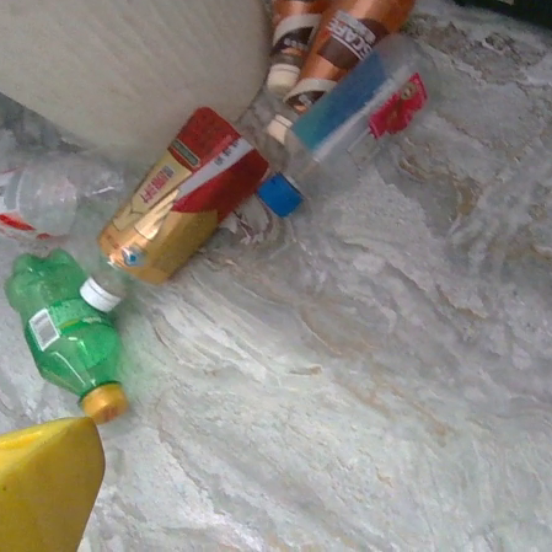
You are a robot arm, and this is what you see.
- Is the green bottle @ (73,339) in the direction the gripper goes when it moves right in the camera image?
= no
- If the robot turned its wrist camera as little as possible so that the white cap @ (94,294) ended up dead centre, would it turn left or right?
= left
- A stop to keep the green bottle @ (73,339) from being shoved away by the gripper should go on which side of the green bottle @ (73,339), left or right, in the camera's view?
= left
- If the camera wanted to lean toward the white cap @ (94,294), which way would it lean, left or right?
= left
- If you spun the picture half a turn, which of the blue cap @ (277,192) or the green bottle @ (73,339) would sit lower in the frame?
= the blue cap
